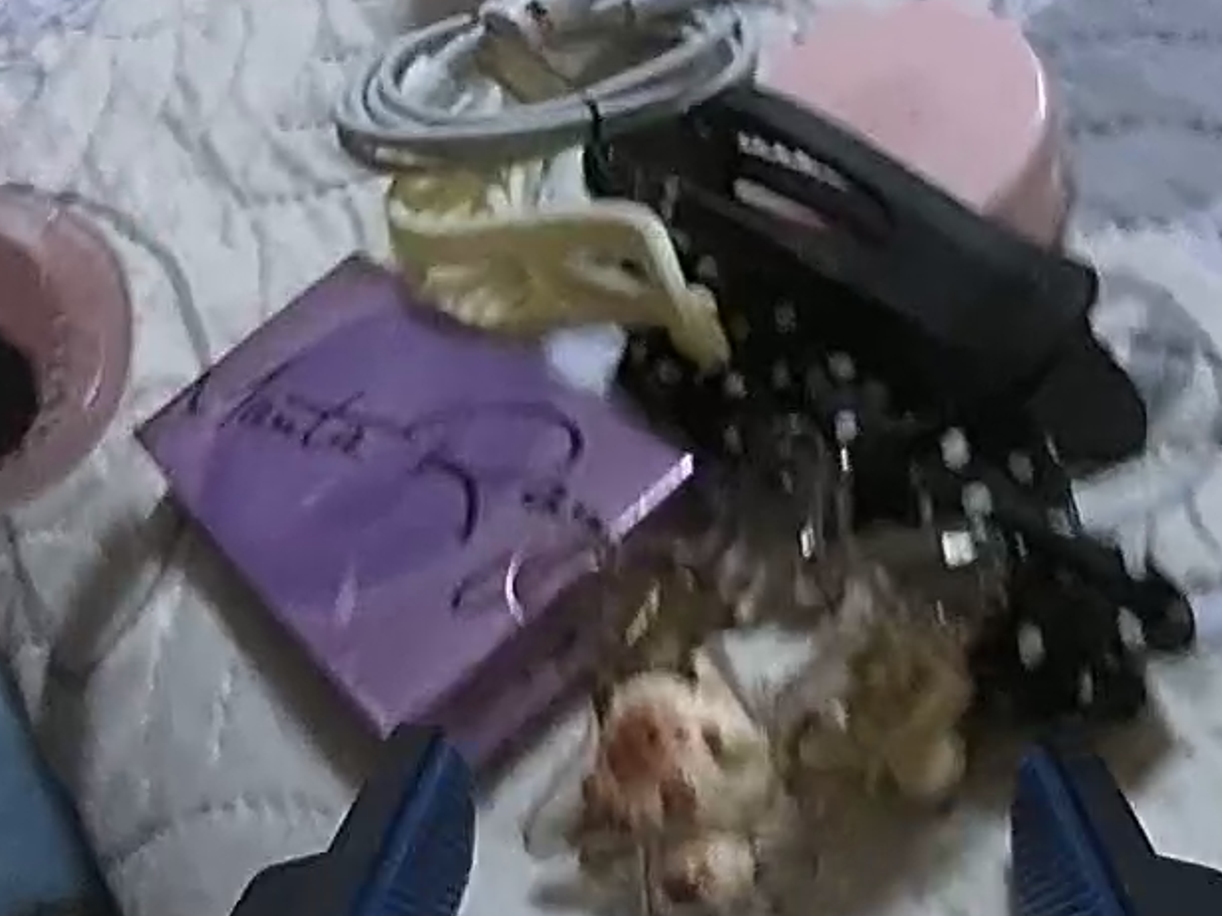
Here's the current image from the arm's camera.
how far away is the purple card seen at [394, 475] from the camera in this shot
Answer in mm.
156 mm from the camera.

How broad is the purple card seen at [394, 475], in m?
0.048 m wide.

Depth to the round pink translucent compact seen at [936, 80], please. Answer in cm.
Its depth is about 17.3 cm.

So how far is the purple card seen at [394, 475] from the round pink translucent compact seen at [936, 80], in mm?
Just about 95 mm.

